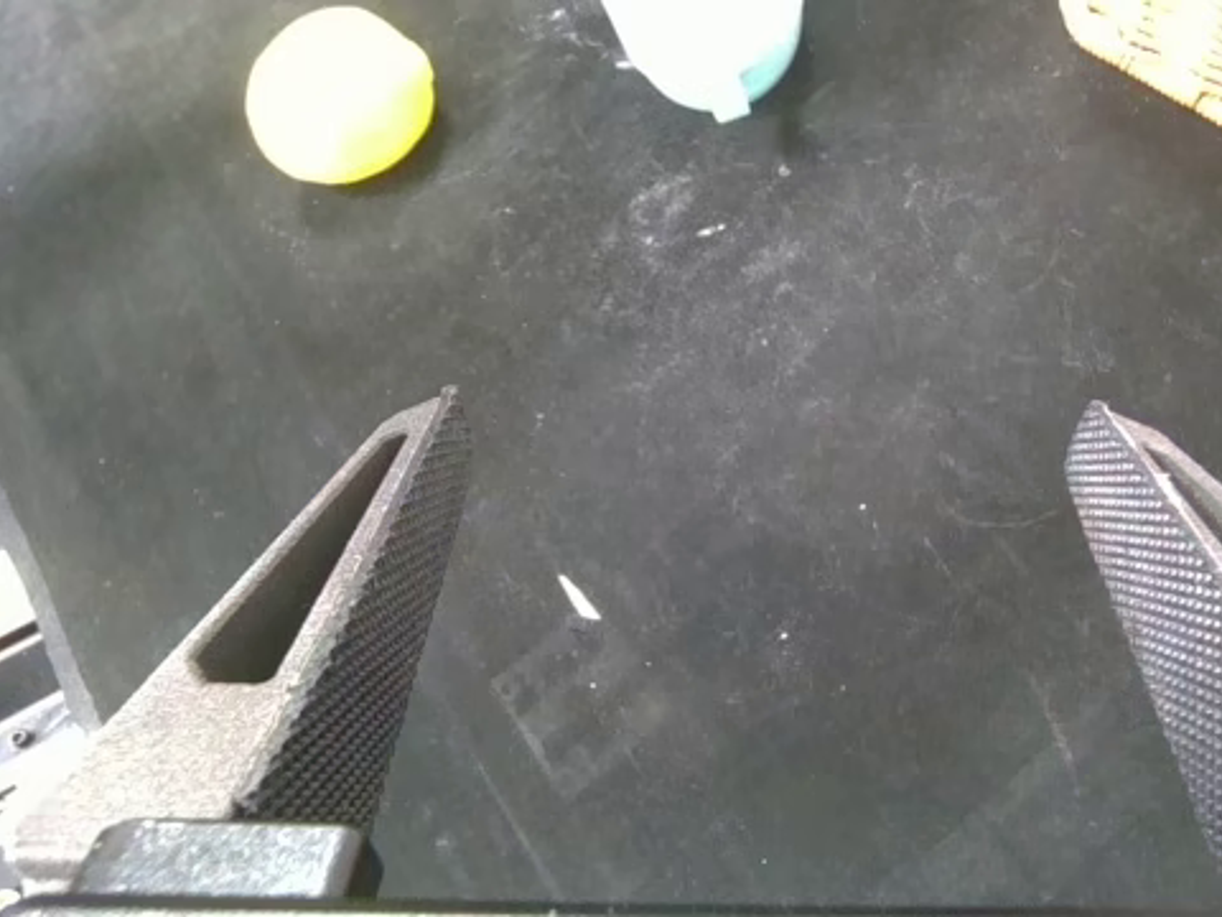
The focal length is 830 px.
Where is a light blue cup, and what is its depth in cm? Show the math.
Position in the image: (709, 49)
Opposite edges: (632, 61), (790, 61)
Size in pixels = 790 − 632 = 158 px
True size ≈ 6.3 cm
Distance from the camera = focal length × true size ÷ size in pixels = 830 × 6.3 ÷ 158 = 33.1 cm
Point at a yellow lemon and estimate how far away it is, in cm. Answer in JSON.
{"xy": [342, 77], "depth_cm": 35.0}
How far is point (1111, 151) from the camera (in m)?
0.286
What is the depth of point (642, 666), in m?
0.280
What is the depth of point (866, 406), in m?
0.285
